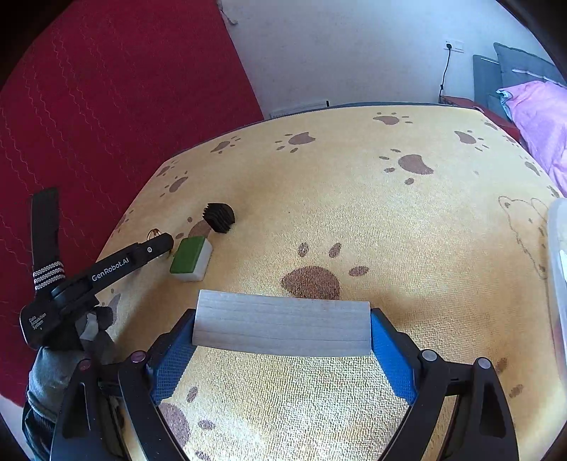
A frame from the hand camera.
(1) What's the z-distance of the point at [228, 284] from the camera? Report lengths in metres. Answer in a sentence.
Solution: The point at [228, 284] lies at roughly 0.174 meters from the camera.
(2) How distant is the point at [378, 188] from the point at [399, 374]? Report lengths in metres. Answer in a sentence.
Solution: Measured point to point, the point at [399, 374] and the point at [378, 188] are 0.168 meters apart.
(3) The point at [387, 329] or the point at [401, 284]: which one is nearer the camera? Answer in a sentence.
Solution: When the point at [387, 329] and the point at [401, 284] are compared by distance to the camera, the closer is the point at [387, 329].
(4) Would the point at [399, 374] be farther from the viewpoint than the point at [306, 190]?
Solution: no
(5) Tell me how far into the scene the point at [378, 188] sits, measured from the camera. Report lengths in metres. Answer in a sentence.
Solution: From where the picture was taken, the point at [378, 188] is about 0.189 meters away.
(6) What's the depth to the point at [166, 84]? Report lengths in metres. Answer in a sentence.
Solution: From the viewpoint of this photo, the point at [166, 84] is 0.471 meters away.
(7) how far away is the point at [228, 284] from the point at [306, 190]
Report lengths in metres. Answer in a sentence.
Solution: The segment joining the point at [306, 190] and the point at [228, 284] has a length of 0.118 meters.
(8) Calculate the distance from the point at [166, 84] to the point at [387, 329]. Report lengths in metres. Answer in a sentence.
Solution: The distance from the point at [166, 84] to the point at [387, 329] is 0.806 meters.
